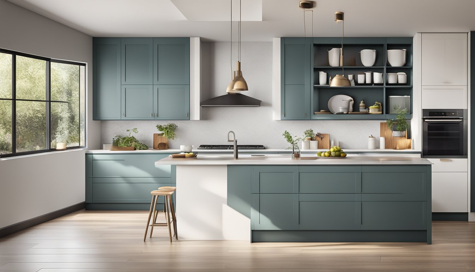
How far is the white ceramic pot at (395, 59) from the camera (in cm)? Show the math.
Opposite edges: (387, 57), (406, 57)
Actual size ≈ 29.5 cm
Size in pixels = 406 - 387 = 19 px
Focal length ≈ 390 px
Depth = focal length * actual size / size in pixels = 390 * 29.5 / 19 = 605.5 cm
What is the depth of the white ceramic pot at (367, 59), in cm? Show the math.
Opposite edges: (368, 49), (368, 66)
Actual size ≈ 27.8 cm
Size in pixels = 66 - 49 = 17 px
Depth = focal length * actual size / size in pixels = 390 * 27.8 / 17 = 637.8 cm
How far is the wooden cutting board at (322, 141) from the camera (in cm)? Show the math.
Opposite edges: (322, 133), (322, 149)
Actual size ≈ 26.1 cm
Size in pixels = 149 - 133 = 16 px
Depth = focal length * actual size / size in pixels = 390 * 26.1 / 16 = 636.2 cm
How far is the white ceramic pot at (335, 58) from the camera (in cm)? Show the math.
Opposite edges: (334, 47), (334, 66)
Actual size ≈ 30.0 cm
Size in pixels = 66 - 47 = 19 px
Depth = focal length * actual size / size in pixels = 390 * 30.0 / 19 = 615.8 cm
